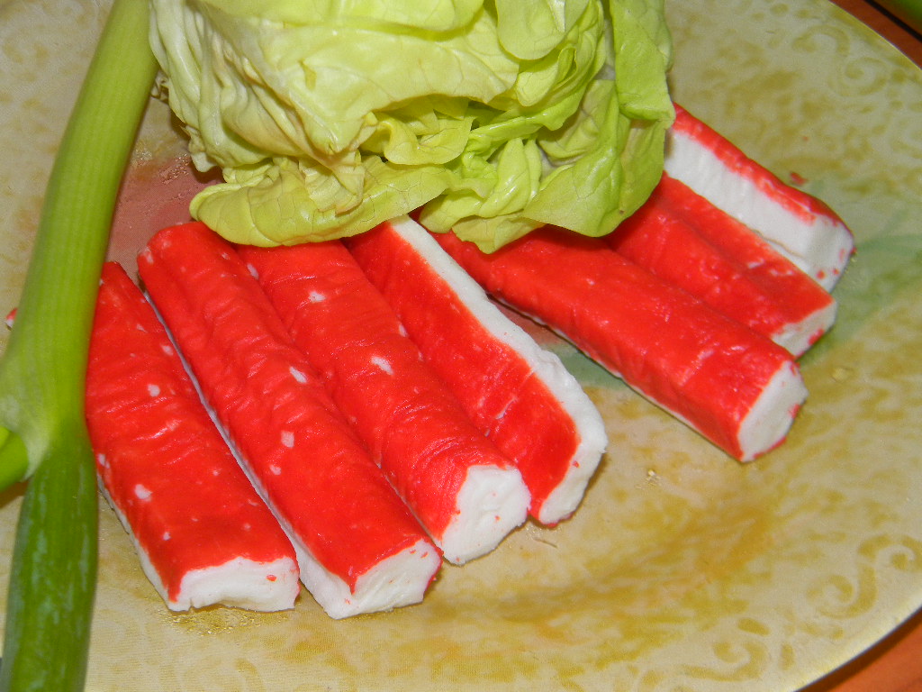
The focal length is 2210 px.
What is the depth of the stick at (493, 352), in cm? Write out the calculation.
Edges: (387, 222), (580, 503)
Real size ~ 6.5 cm
Size in pixels = sqrt((580 - 387)**2 + (503 - 222)**2) = 341 px
Distance from the camera = focal length * real size / size in pixels = 2210 * 6.5 / 341 = 42.1 cm
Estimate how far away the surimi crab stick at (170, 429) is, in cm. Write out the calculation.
Edges: (101, 273), (294, 605)
Real size ~ 7.0 cm
Size in pixels = sqrt((294 - 101)**2 + (605 - 273)**2) = 384 px
Distance from the camera = focal length * real size / size in pixels = 2210 * 7.0 / 384 = 40.3 cm
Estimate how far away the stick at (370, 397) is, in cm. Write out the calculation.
Edges: (273, 248), (493, 550)
Real size ~ 7.0 cm
Size in pixels = sqrt((493 - 273)**2 + (550 - 248)**2) = 374 px
Distance from the camera = focal length * real size / size in pixels = 2210 * 7.0 / 374 = 41.4 cm
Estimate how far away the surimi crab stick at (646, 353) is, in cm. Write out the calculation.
Edges: (441, 234), (769, 451)
Real size ~ 7.7 cm
Size in pixels = sqrt((769 - 441)**2 + (451 - 234)**2) = 393 px
Distance from the camera = focal length * real size / size in pixels = 2210 * 7.7 / 393 = 43.3 cm
